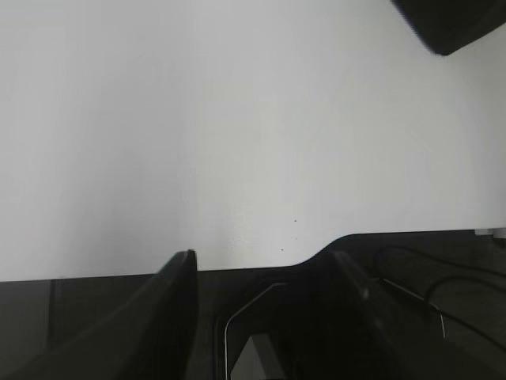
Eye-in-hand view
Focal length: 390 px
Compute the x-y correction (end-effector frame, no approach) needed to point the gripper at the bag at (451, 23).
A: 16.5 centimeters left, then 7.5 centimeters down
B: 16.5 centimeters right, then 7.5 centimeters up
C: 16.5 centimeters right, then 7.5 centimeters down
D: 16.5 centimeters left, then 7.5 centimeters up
B
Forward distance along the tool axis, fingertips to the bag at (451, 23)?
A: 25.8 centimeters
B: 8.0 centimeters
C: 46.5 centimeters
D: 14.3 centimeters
A
